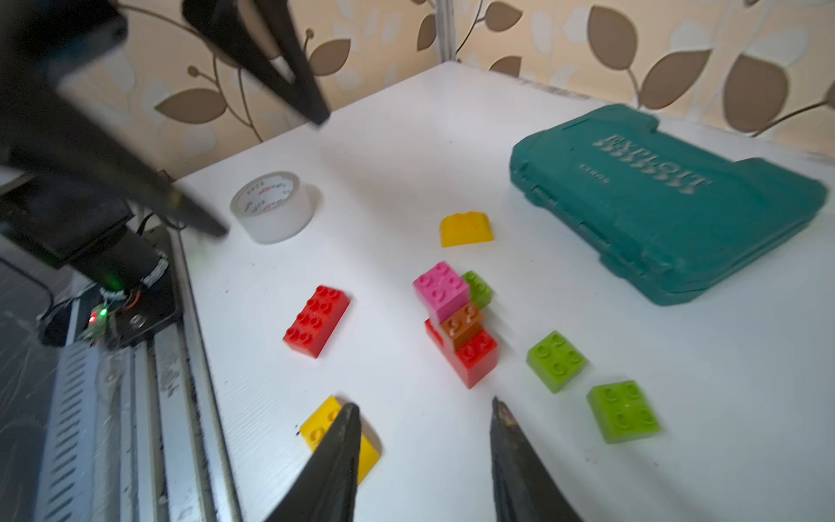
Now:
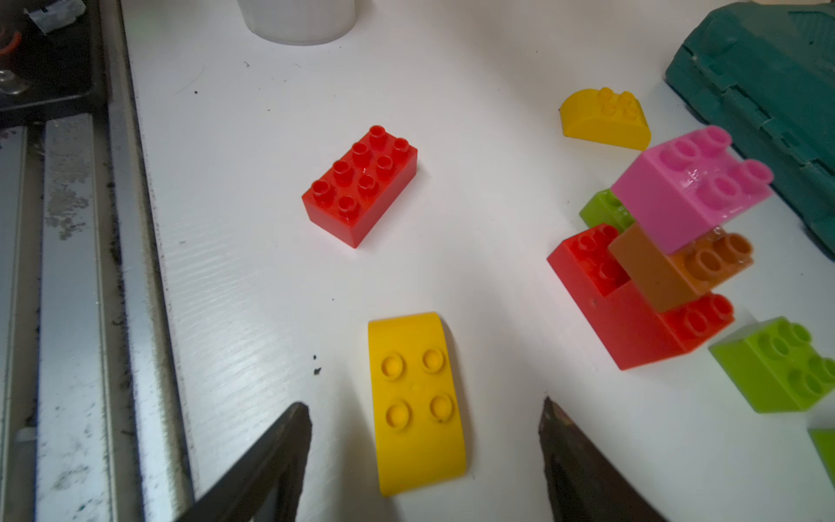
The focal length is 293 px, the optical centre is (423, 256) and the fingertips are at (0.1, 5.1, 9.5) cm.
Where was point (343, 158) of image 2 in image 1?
[302, 311]
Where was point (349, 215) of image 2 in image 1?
[307, 342]
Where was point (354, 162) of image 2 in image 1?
[309, 311]
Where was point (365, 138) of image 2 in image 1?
[313, 295]
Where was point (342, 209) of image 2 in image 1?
[302, 340]
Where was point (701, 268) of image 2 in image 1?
[447, 329]
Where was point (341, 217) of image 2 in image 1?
[302, 345]
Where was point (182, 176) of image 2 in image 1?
[223, 344]
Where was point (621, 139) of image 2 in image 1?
[474, 239]
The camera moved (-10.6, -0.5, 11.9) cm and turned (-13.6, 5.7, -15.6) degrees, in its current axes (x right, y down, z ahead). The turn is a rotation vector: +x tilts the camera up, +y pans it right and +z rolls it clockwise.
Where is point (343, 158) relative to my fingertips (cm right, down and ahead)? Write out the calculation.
Match in image 1: (302, 311)
Lens distortion: small
Corrected for the turn = (302, 311) rotated by (13.6, -5.7, 15.6) degrees = (266, 202)
Parallax in x = 266 − 343 = -77 px
Pixels from centre = 266 − 423 = -157 px
Depth = (focal length × move right − pixels from centre × move ahead) ÷ parallax = (293 × (-10.6) − (-157) × 11.9) ÷ (-77) = (-3105.8 − (-1868.3)) ÷ (-77) = -1237.5 ÷ (-77) = 16.1 cm
Right of the camera ≈ -4.5 cm
Down from the camera ≈ -5.0 cm
Offset = (right, down, depth) − fingertips = (-4.5, -5.0, 16.1) − (0.1, 5.1, 9.5) = (-4.6, -10.1, 6.6) cm
Between the fingers? no
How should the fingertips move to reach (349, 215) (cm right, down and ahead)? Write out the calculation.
Match in image 1: (307, 342)
Lens distortion: small
Corrected for the turn = (307, 342) rotated by (13.6, -5.7, 15.6) degrees = (266, 235)
Parallax in x = 266 − 349 = -83 px
Pixels from centre = 266 − 423 = -157 px
Depth = (focal length × move right − pixels from centre × move ahead) ÷ parallax = (293 × (-10.6) − (-157) × 11.9) ÷ (-83) = (-3105.8 − (-1868.3)) ÷ (-83) = -1237.5 ÷ (-83) = 14.9 cm
Right of the camera ≈ -3.8 cm
Down from the camera ≈ -1.9 cm
Offset = (right, down, depth) − fingertips = (-3.8, -1.9, 14.9) − (0.1, 5.1, 9.5) = (-3.9, -7.0, 5.4) cm
Between the fingers? no
